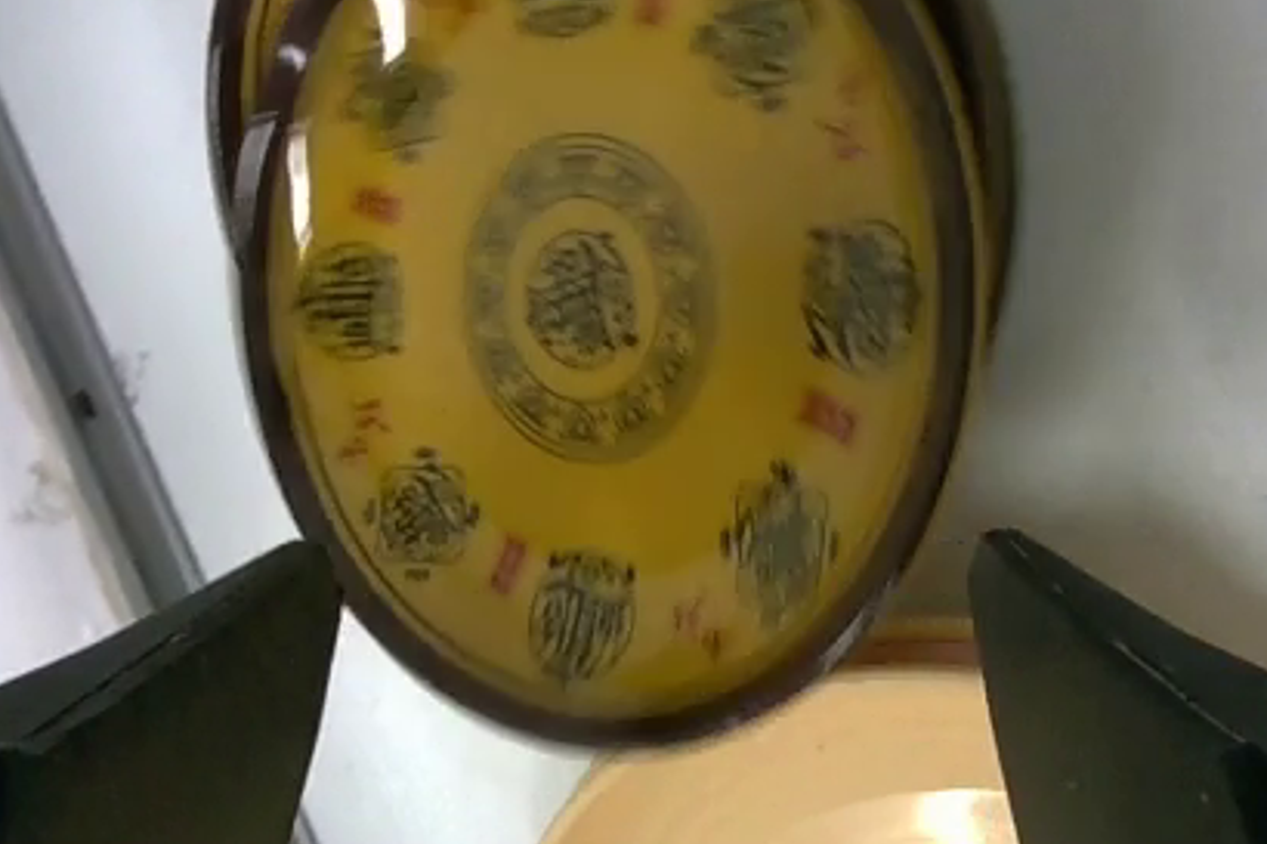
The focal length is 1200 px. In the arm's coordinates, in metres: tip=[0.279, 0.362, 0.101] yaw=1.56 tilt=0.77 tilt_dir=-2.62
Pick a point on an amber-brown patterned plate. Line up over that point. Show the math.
Amber-brown patterned plate: pixel (536, 412)
Going straight down, the gripper lands at: (713, 512)
Gap right in the image ≈ -0.025 m
Gap up in the image ≈ 0.014 m
Image right, in the arm's axes = (cos(yaw), sin(yaw)) = (cos(1.56), sin(1.56)) = (0.011, 1.000)
Image up, in the arm's axes = (-sin(yaw), cos(yaw)) = (-1.000, 0.011)
Move = gap right × image right + gap up × image up = -0.025 × (0.011, 1.000) + 0.014 × (-1.000, 0.011) = (-0.014, -0.025) m
Target = tip + move = (0.279, 0.362) + (-0.014, -0.025) = (0.265, 0.337) m
Distance to move = √((-0.014)² + (-0.025)²) = 0.029 m
Lined up before moving (within 0.02 m)? 0.029 ≥ 0.02, so no
